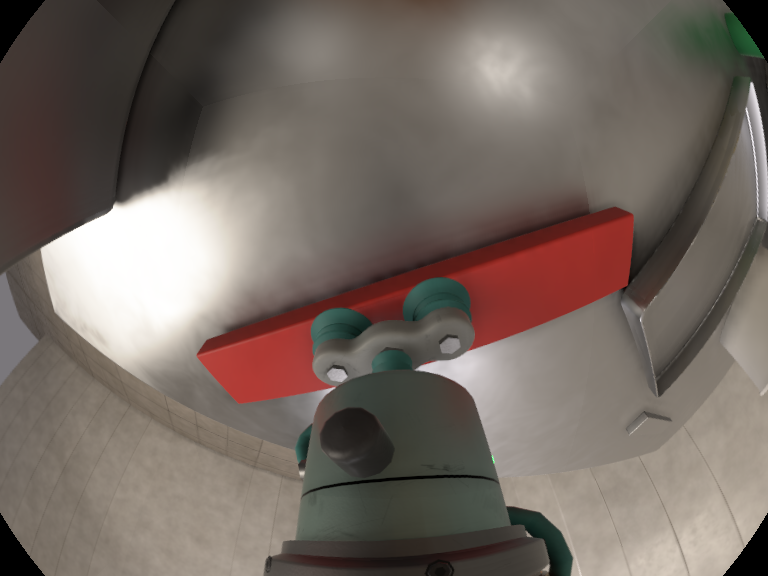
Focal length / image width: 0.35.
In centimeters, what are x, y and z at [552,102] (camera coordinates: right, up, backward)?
(8.9, 9.8, -9.8)

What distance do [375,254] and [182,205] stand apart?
4.62 inches

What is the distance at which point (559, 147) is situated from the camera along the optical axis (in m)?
0.110

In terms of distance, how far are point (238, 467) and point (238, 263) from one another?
286.3 cm

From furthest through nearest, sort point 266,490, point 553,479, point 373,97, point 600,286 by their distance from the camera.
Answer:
point 266,490 → point 553,479 → point 600,286 → point 373,97

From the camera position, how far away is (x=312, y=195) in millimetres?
123

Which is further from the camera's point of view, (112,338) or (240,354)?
(112,338)

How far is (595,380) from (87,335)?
0.567 m

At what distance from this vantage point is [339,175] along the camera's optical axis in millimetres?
119

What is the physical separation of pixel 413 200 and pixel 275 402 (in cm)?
18.8

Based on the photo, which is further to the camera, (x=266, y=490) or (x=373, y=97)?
(x=266, y=490)

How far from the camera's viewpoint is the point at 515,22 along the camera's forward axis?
7.6cm

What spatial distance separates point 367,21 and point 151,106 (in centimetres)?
12.9

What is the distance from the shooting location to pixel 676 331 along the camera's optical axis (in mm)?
186

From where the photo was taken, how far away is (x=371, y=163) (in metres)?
0.116

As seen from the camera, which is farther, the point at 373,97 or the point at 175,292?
the point at 175,292

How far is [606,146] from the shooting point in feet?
0.348

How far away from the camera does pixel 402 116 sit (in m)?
0.106

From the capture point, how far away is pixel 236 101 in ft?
0.315

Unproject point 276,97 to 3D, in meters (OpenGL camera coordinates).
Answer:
(-0.051, 0.090, -0.098)

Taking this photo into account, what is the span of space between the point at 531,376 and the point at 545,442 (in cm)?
17.0

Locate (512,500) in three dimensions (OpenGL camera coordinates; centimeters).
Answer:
(94.1, -155.6, -136.7)

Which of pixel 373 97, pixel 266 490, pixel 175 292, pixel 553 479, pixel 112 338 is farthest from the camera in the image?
pixel 266 490
